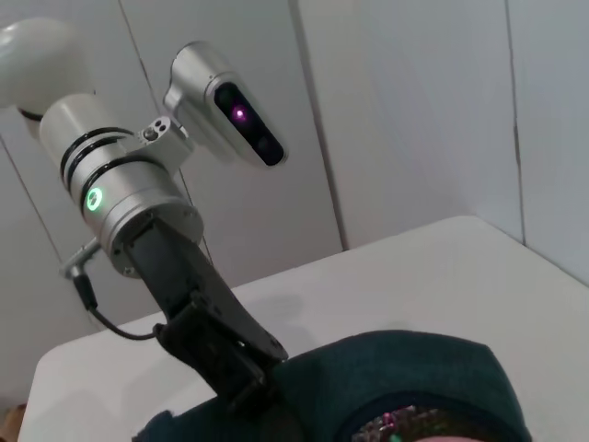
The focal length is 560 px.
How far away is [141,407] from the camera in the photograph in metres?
0.594

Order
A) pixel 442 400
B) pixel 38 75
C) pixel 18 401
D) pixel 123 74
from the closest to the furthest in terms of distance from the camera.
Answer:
pixel 442 400 < pixel 38 75 < pixel 123 74 < pixel 18 401

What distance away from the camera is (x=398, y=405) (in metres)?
0.233

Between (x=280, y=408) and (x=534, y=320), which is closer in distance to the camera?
(x=280, y=408)

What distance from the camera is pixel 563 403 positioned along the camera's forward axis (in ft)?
1.493

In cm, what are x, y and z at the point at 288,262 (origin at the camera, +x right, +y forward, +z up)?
(-3.4, 156.4, -11.3)

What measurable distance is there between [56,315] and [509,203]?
1469 millimetres

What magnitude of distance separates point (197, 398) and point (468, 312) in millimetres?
299

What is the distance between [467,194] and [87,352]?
0.535 meters

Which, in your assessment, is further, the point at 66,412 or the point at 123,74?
the point at 123,74

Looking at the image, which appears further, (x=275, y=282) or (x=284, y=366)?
(x=275, y=282)

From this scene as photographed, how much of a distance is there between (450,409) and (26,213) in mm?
1507

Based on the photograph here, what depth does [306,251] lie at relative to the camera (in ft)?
5.071

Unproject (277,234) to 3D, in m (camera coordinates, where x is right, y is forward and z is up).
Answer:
(-0.063, 1.516, -0.032)

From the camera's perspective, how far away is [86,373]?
2.177 feet

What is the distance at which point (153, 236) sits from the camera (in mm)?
284

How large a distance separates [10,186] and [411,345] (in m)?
1.451

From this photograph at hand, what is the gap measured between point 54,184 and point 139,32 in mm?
478

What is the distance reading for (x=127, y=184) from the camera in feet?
0.998

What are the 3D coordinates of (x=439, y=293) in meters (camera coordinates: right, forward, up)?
(0.157, 0.632, -0.080)

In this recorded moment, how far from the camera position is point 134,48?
1258 millimetres

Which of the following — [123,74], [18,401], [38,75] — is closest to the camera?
[38,75]

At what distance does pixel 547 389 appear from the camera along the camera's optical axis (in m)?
0.471
